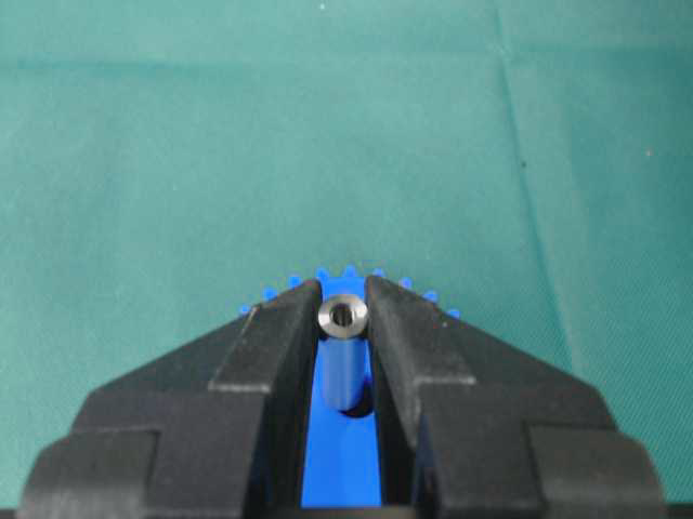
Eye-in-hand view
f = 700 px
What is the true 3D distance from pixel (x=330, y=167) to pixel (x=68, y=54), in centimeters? 10.3 centimeters
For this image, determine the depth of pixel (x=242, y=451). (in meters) It's 0.076 meters away.
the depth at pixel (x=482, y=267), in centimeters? About 21.9 centimeters.
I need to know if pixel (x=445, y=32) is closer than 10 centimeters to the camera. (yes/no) No.
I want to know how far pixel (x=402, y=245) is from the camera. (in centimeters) Around 22.1 centimeters.
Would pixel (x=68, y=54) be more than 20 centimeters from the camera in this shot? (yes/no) Yes.
